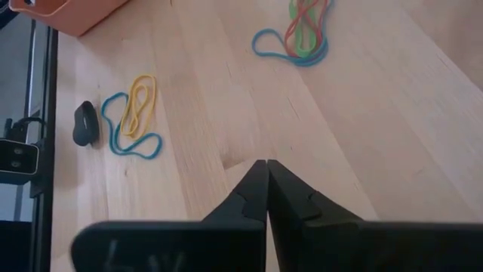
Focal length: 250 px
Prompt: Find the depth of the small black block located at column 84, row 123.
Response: 29.5 cm.

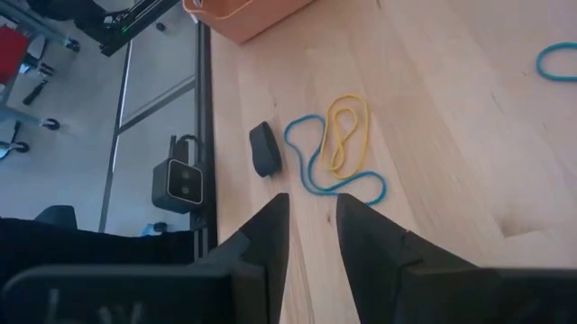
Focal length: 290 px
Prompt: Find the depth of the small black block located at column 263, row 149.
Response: 29.1 cm.

